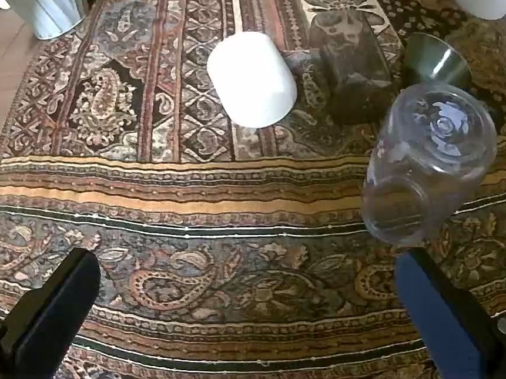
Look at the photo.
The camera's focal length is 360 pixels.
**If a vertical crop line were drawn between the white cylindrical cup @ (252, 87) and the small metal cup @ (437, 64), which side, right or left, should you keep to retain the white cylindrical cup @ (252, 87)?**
Left

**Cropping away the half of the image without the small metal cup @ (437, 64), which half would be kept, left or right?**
Right

